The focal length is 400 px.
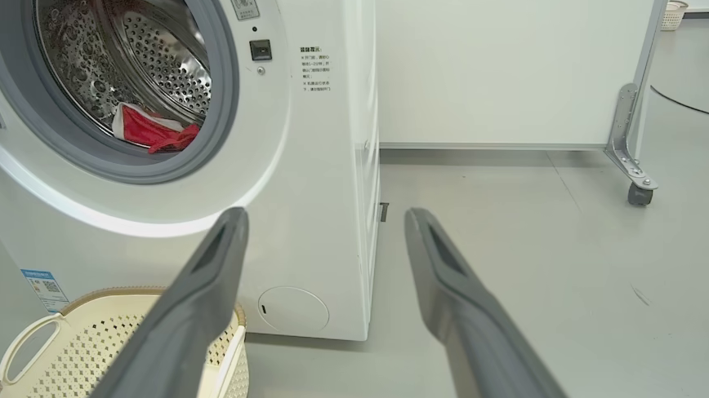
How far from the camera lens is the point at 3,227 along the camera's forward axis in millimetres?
527

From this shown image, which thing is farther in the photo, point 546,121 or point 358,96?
point 546,121

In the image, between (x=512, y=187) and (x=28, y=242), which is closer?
(x=28, y=242)

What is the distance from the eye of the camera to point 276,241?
49.2cm

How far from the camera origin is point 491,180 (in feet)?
3.31

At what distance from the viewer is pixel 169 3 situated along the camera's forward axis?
65.9 centimetres

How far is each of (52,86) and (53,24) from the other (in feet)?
0.30

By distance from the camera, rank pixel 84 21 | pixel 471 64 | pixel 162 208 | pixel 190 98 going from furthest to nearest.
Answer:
pixel 471 64 → pixel 190 98 → pixel 84 21 → pixel 162 208

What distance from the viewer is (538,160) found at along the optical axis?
1087mm

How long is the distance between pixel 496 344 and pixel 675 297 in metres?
0.78

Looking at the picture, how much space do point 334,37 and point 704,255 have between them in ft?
2.57

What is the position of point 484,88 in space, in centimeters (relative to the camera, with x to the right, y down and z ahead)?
(29.6, -25.4, 95.0)

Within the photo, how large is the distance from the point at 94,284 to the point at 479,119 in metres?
0.87

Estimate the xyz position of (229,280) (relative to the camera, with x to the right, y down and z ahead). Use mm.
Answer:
(-26, 17, 84)

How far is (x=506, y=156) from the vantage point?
111.0cm

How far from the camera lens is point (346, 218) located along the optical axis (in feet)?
1.52

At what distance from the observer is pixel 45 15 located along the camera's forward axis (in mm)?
465

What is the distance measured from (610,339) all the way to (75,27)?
961 millimetres

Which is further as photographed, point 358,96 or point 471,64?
point 471,64

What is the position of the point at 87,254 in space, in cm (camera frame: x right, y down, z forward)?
(-38.3, 8.2, 54.1)

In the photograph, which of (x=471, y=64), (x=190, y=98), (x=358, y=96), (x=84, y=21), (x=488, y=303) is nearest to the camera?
(x=488, y=303)

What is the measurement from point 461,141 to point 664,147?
55.3 cm

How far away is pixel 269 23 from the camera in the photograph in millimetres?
368
